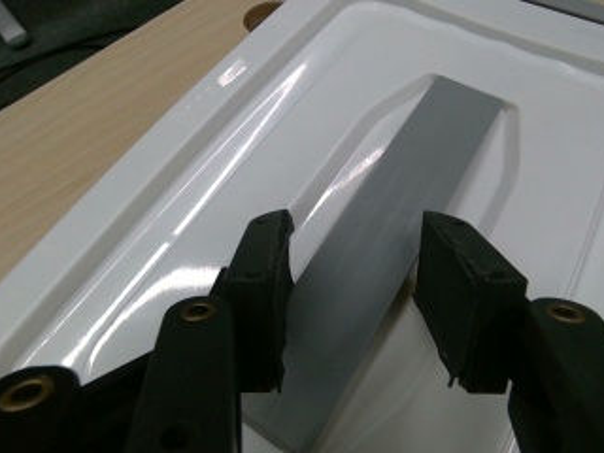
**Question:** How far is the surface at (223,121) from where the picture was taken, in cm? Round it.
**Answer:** The camera is 20 centimetres from the surface at (223,121).

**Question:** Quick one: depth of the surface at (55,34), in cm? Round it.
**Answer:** About 141 centimetres.

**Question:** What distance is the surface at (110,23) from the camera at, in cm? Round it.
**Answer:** Roughly 142 centimetres.

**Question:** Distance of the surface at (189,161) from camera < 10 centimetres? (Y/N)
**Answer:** N.

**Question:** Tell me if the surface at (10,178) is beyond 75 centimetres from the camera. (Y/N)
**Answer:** N.

